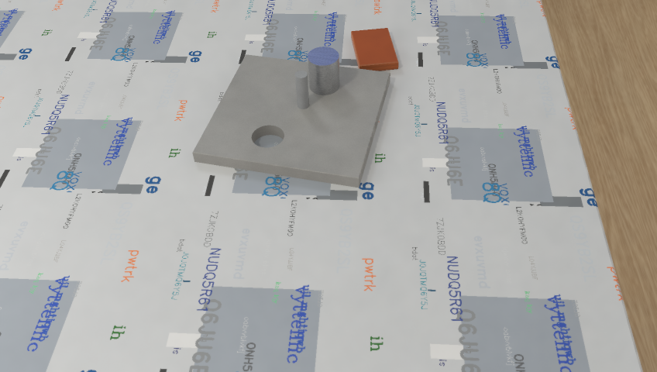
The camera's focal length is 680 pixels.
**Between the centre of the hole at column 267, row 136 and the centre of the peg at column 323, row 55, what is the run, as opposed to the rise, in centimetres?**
7.2

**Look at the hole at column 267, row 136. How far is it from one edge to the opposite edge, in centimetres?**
2.4

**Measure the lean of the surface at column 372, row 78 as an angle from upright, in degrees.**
90

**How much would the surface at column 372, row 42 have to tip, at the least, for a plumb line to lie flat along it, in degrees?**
90

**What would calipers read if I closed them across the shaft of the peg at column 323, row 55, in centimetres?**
2.4

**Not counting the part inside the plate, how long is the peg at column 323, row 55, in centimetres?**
2.9

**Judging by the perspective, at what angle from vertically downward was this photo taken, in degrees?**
43

